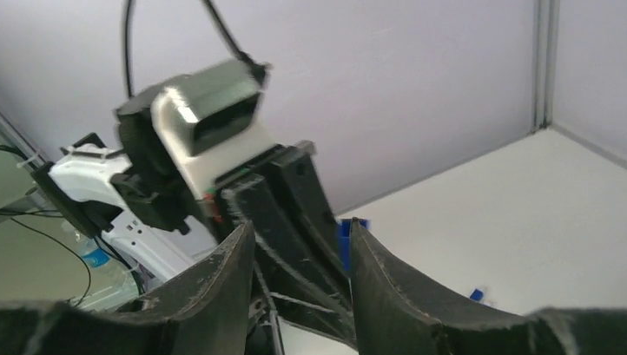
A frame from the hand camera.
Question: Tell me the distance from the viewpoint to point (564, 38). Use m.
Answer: about 0.757 m

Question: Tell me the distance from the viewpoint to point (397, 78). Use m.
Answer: about 0.777 m

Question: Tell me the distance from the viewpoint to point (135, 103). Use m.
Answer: about 0.255 m

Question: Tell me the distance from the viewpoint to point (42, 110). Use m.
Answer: about 0.646 m

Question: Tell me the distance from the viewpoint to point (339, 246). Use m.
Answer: about 0.211 m

